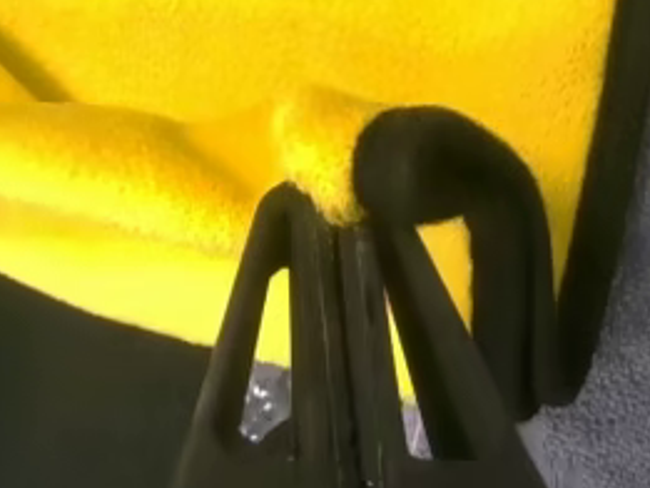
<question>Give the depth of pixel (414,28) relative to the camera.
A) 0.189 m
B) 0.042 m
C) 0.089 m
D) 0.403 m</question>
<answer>A)</answer>
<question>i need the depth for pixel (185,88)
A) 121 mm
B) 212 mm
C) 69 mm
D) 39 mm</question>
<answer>B)</answer>
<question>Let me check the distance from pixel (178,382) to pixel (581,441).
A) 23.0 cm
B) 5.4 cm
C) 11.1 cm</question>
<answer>C)</answer>
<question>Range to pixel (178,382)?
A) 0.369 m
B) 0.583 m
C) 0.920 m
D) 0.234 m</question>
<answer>D)</answer>
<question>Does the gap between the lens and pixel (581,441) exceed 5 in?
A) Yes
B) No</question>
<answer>A)</answer>
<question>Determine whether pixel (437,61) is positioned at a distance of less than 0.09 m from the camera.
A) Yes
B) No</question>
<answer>B)</answer>
